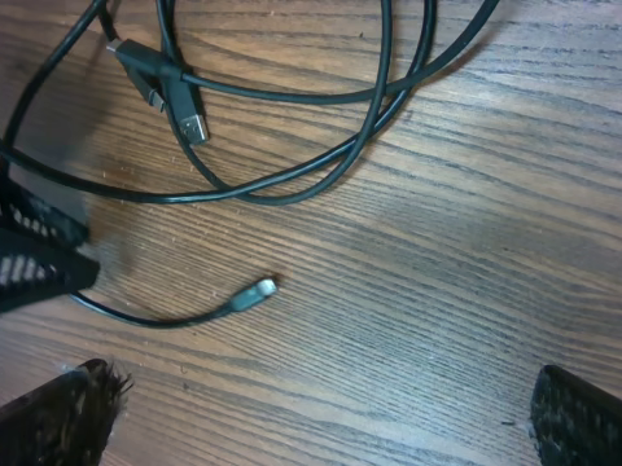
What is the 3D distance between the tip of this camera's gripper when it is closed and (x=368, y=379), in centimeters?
12.2

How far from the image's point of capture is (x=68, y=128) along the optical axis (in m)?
0.259

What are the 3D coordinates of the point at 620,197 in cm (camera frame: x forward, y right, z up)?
(14.8, 11.4, 1.3)

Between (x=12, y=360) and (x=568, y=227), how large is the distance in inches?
15.32

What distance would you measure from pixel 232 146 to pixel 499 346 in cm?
15.6

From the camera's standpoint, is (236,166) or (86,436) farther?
(236,166)

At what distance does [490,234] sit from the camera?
17.0 centimetres

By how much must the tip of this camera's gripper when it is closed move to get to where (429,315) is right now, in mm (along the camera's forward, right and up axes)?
(93, 49, -3)

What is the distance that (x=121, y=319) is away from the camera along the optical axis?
27.0cm

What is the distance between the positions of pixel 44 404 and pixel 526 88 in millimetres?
173

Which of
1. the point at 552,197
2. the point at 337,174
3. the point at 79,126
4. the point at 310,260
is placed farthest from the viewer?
the point at 79,126

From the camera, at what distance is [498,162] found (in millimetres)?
164

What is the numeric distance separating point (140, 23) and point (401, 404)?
23.5cm

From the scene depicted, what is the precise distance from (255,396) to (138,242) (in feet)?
0.372

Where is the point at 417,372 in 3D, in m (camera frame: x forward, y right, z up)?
(0.196, 0.050, -0.066)

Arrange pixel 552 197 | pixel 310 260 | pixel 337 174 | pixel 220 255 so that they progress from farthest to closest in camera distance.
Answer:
pixel 220 255, pixel 310 260, pixel 337 174, pixel 552 197

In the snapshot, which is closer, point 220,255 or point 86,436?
point 86,436

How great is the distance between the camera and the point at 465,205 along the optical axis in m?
0.172

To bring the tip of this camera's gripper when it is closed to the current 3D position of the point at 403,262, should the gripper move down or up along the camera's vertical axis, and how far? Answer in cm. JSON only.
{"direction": "up", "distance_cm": 2.1}

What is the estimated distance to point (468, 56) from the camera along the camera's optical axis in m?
0.161

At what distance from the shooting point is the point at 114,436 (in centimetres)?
30.1

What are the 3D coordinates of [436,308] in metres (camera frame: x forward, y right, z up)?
(0.186, 0.056, -0.034)

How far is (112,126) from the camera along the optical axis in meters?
0.244

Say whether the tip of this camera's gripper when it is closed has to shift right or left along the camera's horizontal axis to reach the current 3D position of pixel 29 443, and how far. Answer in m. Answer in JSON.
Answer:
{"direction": "left", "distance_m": 0.049}

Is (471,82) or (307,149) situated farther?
(307,149)

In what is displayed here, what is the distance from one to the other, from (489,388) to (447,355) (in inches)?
0.89

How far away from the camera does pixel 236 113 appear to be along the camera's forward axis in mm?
208
